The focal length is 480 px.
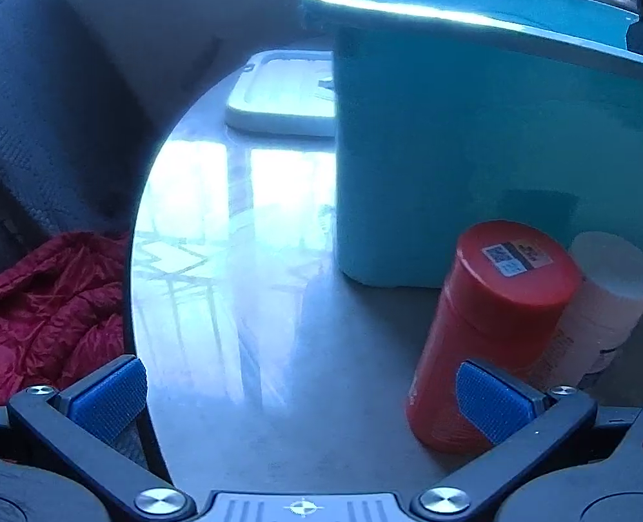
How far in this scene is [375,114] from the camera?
0.735 ft

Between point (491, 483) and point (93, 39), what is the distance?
1021mm

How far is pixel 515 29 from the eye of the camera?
17.5 centimetres

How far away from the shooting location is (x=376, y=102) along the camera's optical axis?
219 millimetres

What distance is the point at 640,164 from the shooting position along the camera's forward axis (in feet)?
0.729

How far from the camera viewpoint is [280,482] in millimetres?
212

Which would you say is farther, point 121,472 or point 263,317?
point 263,317

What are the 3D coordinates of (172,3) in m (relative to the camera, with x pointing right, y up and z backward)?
(-0.282, 0.490, -0.805)

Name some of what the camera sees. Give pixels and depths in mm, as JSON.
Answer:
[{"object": "upright red canister", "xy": [488, 322], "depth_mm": 166}, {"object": "white bottle", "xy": [601, 296], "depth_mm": 186}, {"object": "bench", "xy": [259, 316], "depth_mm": 292}]

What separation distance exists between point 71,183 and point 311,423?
0.664 metres

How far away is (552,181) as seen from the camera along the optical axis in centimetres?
23.8

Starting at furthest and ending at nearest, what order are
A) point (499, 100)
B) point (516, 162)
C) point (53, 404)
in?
point (516, 162) → point (499, 100) → point (53, 404)

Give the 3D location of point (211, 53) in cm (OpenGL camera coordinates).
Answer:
(-21.3, 40.4, -87.0)

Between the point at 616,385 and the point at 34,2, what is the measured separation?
38.87 inches

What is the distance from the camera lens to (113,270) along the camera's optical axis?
0.658 metres

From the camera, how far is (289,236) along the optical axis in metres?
0.352

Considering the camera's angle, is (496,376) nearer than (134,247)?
Yes
